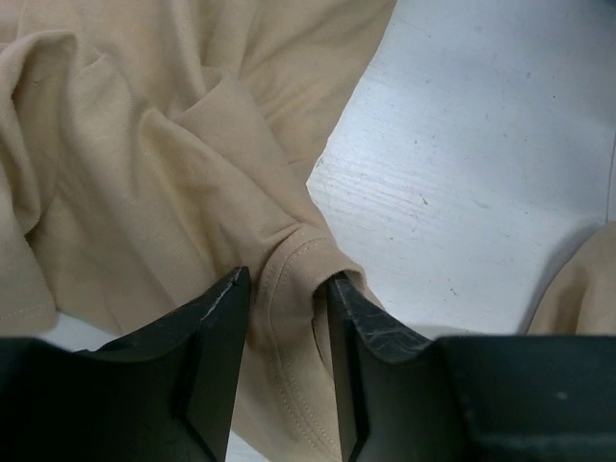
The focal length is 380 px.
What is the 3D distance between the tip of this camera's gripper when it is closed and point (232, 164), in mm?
50

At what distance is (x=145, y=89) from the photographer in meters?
0.17

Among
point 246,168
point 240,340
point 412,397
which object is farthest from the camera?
point 246,168

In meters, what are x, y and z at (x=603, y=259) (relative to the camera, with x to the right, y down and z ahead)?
(0.172, 0.014, 0.213)

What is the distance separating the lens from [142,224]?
14.5 cm

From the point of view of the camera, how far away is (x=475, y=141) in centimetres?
22.1

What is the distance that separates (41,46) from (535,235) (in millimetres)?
266

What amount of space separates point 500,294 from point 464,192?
0.221ft

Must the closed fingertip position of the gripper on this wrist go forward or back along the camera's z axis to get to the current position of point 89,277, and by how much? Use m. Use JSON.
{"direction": "forward", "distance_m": 0.024}

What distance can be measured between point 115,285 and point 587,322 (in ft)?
0.81

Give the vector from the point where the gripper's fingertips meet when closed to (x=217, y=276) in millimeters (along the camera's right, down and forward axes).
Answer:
(-29, 1, 7)

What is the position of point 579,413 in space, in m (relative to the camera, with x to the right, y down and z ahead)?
(0.023, 0.015, 0.031)

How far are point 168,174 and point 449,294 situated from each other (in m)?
0.17

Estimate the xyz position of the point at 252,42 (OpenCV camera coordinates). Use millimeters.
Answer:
(-23, -90, 176)

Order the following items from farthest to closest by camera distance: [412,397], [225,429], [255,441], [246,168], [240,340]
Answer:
[255,441], [246,168], [240,340], [225,429], [412,397]

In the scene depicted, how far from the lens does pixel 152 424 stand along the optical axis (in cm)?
6.2

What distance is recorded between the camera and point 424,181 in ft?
0.71

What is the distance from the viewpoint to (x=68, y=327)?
18.9 centimetres

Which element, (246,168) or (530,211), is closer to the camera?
(246,168)

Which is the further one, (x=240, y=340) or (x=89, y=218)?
(x=89, y=218)

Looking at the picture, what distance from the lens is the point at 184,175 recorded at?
0.490 ft

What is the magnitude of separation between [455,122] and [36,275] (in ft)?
0.74

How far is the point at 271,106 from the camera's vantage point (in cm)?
18.2

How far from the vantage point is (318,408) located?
160mm

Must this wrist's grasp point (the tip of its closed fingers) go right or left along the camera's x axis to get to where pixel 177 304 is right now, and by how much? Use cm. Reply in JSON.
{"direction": "left", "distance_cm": 4.5}

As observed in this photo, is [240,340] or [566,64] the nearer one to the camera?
[240,340]
